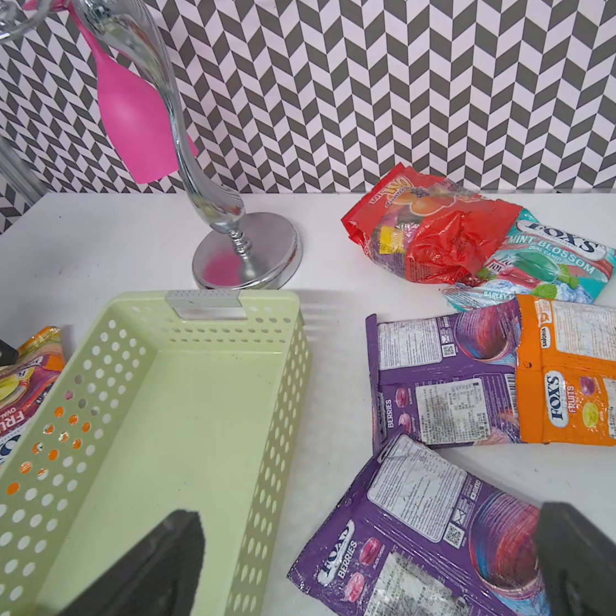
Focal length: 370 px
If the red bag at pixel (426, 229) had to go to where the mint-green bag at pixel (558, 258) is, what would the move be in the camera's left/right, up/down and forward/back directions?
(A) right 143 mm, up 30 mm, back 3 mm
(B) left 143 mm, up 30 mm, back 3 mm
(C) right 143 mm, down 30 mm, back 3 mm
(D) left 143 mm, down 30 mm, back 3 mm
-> C
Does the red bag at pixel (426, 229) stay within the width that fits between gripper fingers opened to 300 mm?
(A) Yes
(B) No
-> A
